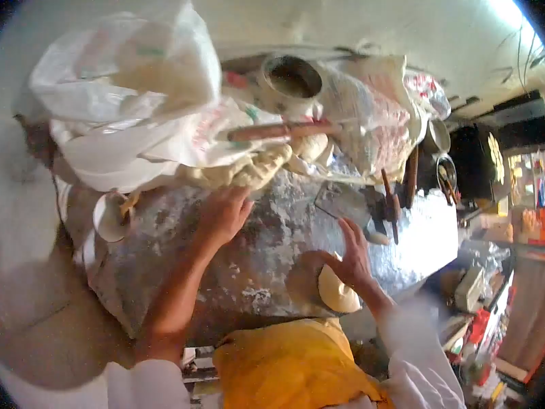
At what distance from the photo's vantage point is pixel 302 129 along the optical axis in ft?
1.653

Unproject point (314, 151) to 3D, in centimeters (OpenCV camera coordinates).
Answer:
(11.2, -14.1, 54.0)

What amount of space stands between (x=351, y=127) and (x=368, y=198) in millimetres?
225

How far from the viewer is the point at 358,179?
1.969 ft

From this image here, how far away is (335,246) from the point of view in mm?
579

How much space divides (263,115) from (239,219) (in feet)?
0.860

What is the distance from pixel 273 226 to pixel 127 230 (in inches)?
15.42

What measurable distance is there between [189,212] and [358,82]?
1.874ft

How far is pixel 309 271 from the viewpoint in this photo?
0.565 m

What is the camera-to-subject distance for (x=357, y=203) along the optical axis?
602mm

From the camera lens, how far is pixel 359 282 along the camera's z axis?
39.9 centimetres

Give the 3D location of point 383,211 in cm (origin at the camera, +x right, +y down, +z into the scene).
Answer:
(36.0, 2.2, 61.0)

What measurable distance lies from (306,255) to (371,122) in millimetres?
415

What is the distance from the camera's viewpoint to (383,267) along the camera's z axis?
605mm

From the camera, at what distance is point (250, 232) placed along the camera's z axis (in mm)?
554

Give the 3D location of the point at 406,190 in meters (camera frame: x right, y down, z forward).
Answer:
(0.478, -0.050, 0.632)

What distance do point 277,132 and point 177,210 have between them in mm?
326

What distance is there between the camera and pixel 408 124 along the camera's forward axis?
49.7cm
